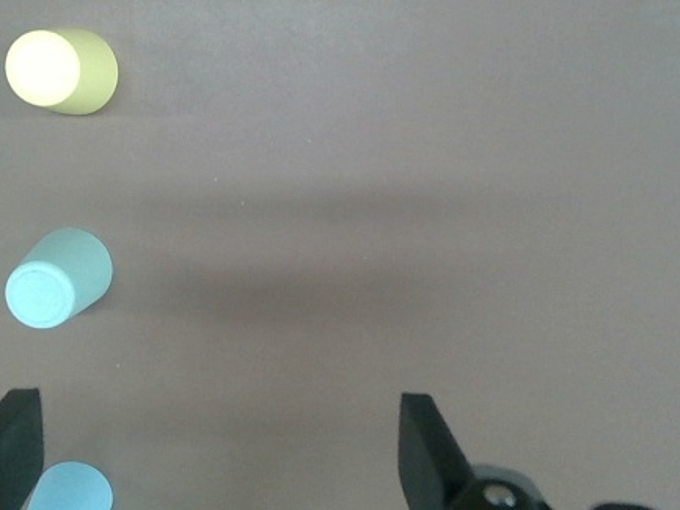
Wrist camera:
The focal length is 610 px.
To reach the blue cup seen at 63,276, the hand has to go left.
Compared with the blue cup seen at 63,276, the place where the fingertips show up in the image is lower.
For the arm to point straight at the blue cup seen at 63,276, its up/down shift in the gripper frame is 4.9 cm down.
